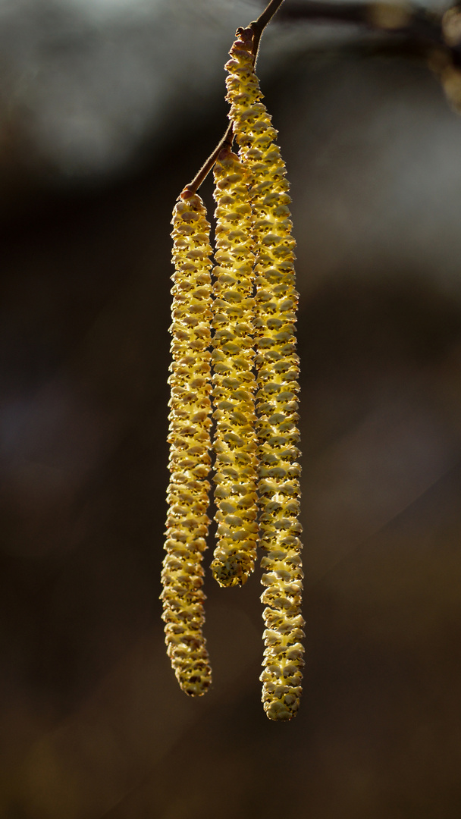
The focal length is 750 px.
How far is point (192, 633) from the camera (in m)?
0.084
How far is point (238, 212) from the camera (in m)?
0.082
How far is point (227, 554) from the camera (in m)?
0.080
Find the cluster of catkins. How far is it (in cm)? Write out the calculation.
Position in the image: (239, 402)
Edge pixels: (239, 33), (269, 717)
Span in pixels = sqrt((269 - 239)^2 + (717 - 33)^2) = 685 px
True span ≈ 7.5 cm
Depth = focal length * true span / span in pixels = 750 * 7.5 / 685 = 8.2 cm
